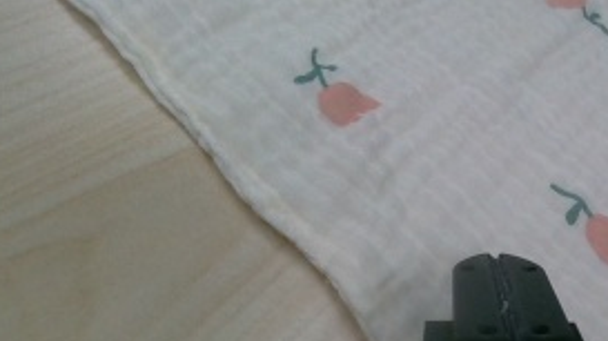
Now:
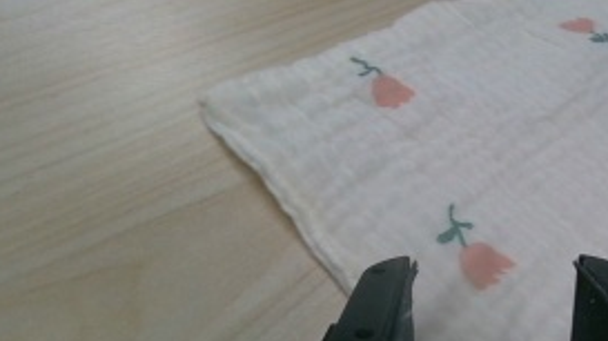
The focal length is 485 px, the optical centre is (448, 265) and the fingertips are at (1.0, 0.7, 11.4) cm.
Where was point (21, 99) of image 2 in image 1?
out of view
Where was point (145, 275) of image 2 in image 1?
[97, 250]
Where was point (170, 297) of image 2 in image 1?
[127, 275]
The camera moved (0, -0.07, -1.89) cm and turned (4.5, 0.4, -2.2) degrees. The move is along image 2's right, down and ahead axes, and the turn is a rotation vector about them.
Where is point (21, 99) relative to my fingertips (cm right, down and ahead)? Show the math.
In image 1: out of view, so can't triangulate
Depth ≈ 14.6 cm
Right of the camera ≈ -13.0 cm
Down from the camera ≈ -5.1 cm
Offset = (right, down, depth) − fingertips = (-13.0, -5.1, 14.6) − (1.0, 0.7, 11.4) = (-14.0, -5.8, 3.2) cm
If I closed now, would that point be between the fingertips? no
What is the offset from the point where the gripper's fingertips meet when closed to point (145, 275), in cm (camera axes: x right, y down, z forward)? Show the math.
In image 1: (97, 250)
Lens distortion: small
With the camera's turn undone = (97, 250) rotated by (-4.5, -0.4, 2.2) degrees = (92, 275)
Parallax in x = 92 − 145 = -53 px
Pixels from centre = 92 − 448 = -356 px
Depth = (focal length × move right − pixels from centre × move ahead) ÷ parallax = (485 × 0 − (-356) × (-1.89)) ÷ (-53) = (0 − 672.84) ÷ (-53) = -672.84 ÷ (-53) = 12.7 cm
Right of the camera = (x − centre x) × depth ÷ focal length = (145 − 448) × 12.7 ÷ 485 = -7.9 cm
Down from the camera = (y − centre y) × depth ÷ focal length = (275 − 265) × 12.7 ÷ 485 = 0.3 cm
Offset = (right, down, depth) − fingertips = (-7.9, 0.3, 12.7) − (1.0, 0.7, 11.4) = (-8.9, -0.4, 1.3) cm
If I closed now, would that point be between the fingertips? no
